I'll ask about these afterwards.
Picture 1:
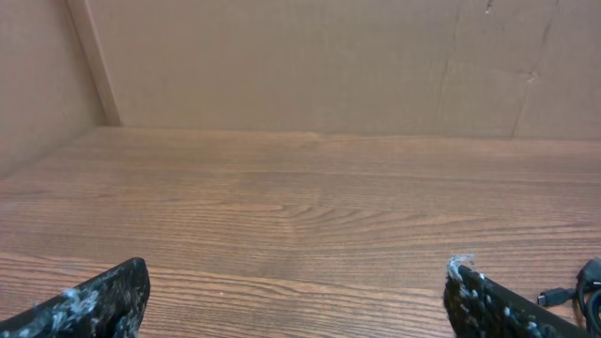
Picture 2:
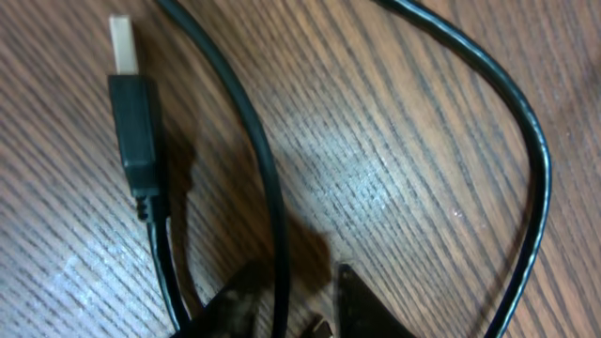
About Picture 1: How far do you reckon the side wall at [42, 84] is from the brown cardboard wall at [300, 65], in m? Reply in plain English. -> The segment joining the side wall at [42, 84] and the brown cardboard wall at [300, 65] has a length of 0.491 m.
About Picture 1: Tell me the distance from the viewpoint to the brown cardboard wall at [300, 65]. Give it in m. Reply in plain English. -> Looking through the camera, the brown cardboard wall at [300, 65] is about 0.572 m away.
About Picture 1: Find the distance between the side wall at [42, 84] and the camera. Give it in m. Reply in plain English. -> The distance between the lens and the side wall at [42, 84] is 0.573 m.
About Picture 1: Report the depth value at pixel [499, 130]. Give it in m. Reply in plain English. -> The image puts pixel [499, 130] at a depth of 0.579 m.
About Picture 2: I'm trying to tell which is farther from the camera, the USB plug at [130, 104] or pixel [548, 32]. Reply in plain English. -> Depth comparison of the USB plug at [130, 104] and pixel [548, 32]: the farther is pixel [548, 32].
